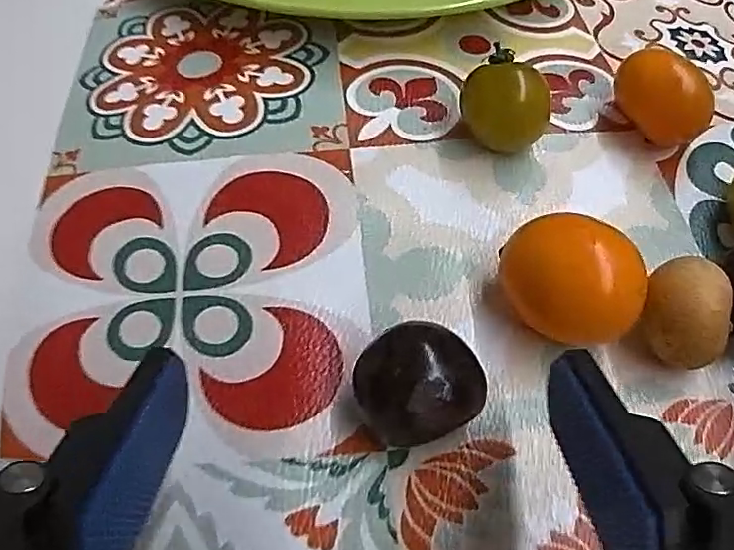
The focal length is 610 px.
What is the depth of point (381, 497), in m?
0.127
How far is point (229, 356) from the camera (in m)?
0.147
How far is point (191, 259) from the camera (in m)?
0.163
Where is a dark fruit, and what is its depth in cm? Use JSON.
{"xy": [419, 382], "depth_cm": 12.4}
